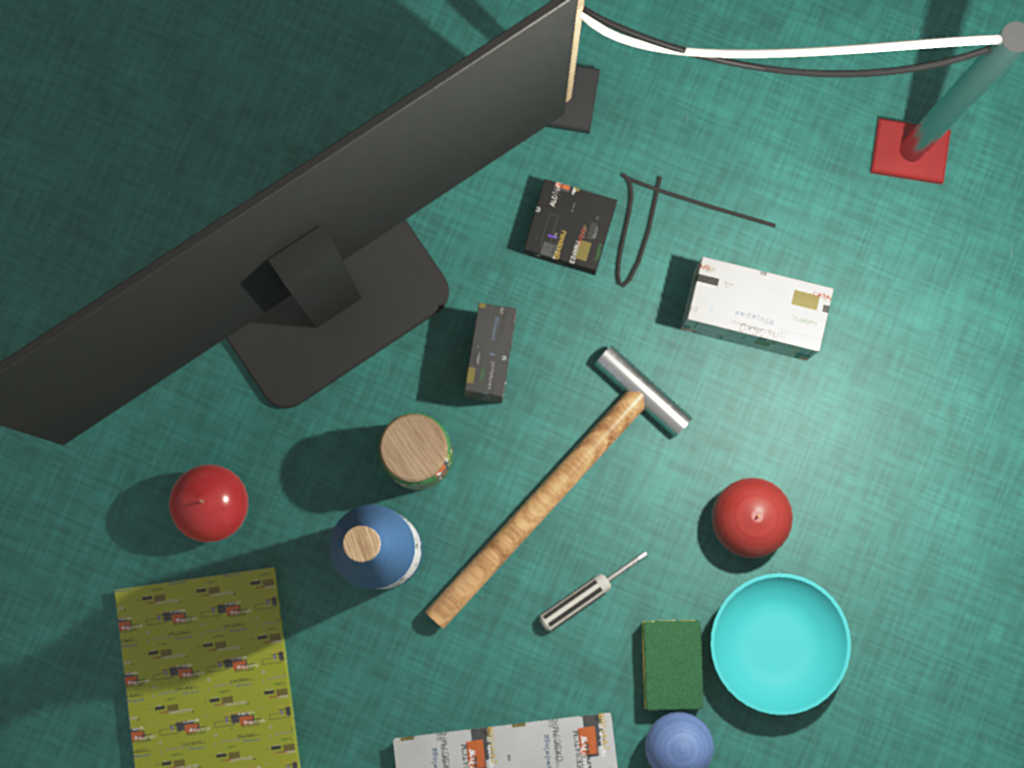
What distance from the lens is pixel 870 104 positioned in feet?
6.101

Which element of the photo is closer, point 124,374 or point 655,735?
point 124,374

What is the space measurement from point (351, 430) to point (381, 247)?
19.0cm

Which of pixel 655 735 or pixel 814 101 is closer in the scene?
pixel 655 735

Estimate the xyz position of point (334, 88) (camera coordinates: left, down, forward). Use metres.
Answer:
(0.184, -0.307, 1.860)

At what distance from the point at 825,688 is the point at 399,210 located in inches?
24.65

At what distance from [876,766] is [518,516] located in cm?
43.5

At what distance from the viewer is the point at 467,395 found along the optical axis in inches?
70.80

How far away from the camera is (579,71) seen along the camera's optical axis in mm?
1847

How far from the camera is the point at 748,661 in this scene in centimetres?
179.1

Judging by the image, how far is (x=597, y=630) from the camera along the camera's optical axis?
1.798 metres

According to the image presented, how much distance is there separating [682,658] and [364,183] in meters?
0.583

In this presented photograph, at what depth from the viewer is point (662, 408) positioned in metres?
1.797

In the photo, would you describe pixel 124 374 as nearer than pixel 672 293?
Yes

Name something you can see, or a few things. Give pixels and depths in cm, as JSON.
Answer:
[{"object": "hammer", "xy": [565, 477], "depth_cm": 178.9}, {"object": "box", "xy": [570, 227], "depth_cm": 181.4}]

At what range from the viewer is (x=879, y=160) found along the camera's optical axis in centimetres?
183.8

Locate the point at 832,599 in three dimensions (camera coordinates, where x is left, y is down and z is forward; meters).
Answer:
(-0.316, 0.212, 1.764)

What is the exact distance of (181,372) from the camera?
5.990 feet
